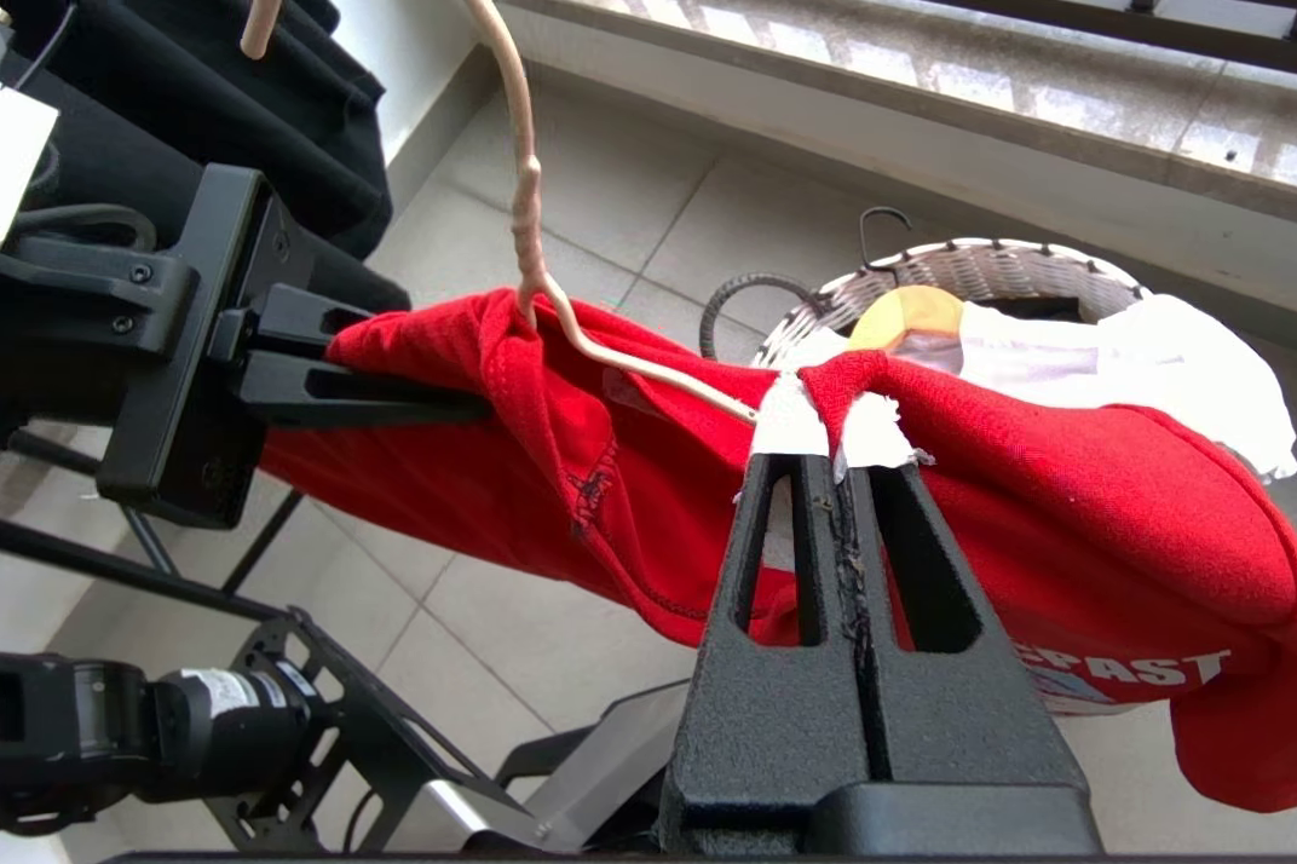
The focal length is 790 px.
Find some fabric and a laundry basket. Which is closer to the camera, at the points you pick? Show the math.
Fabric: at (1156, 358), depth ≈ 55.3 cm
Laundry basket: at (989, 270), depth ≈ 68.0 cm
Compare the depths: 55.3 < 68.0
Answer: fabric
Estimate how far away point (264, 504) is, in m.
1.407
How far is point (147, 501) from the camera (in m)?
0.221
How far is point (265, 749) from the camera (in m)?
0.552
